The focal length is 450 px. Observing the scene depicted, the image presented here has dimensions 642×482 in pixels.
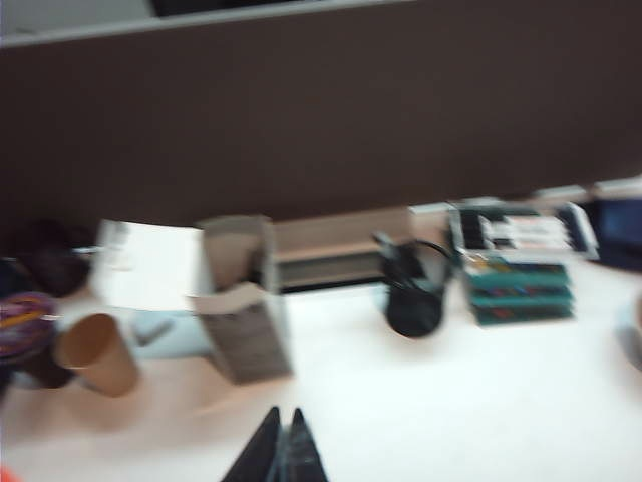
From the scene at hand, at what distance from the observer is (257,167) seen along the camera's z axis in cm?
66.5

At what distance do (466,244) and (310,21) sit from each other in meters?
0.345

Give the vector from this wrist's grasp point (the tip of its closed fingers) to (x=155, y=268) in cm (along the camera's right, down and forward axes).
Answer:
(-17.9, -0.9, 40.0)

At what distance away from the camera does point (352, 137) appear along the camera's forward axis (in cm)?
64.5

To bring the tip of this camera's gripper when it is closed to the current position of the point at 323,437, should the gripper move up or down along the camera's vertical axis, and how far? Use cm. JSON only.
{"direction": "down", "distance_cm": 18.9}

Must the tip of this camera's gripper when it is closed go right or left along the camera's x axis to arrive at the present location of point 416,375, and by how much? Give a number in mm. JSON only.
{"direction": "right", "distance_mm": 119}

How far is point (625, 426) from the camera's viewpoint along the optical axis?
0.507 metres

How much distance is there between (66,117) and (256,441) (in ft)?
2.068

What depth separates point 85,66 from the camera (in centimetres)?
54.5

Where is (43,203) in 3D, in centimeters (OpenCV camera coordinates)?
(-42.5, -5.8, 68.1)

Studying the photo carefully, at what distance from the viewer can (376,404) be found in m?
0.552

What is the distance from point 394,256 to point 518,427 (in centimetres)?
23.9

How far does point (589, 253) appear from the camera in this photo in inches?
23.46

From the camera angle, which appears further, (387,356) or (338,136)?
(338,136)

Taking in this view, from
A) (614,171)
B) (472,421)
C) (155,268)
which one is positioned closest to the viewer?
(155,268)

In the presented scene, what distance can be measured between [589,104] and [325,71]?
382 mm

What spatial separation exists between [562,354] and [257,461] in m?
0.590

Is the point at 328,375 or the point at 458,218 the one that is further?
the point at 458,218

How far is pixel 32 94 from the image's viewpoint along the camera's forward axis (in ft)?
1.846

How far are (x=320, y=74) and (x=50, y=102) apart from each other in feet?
1.113

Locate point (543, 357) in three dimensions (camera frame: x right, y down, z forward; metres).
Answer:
(0.267, 0.145, 0.573)

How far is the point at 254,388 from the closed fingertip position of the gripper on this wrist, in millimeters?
516

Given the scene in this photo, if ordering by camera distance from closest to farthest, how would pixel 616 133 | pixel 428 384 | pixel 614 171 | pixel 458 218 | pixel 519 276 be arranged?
pixel 428 384
pixel 519 276
pixel 458 218
pixel 616 133
pixel 614 171

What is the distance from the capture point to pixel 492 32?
554mm

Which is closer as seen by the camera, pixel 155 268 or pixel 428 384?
pixel 155 268

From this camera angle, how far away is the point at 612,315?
60.6 cm

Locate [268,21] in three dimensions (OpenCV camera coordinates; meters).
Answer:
(-0.070, -0.252, 0.523)
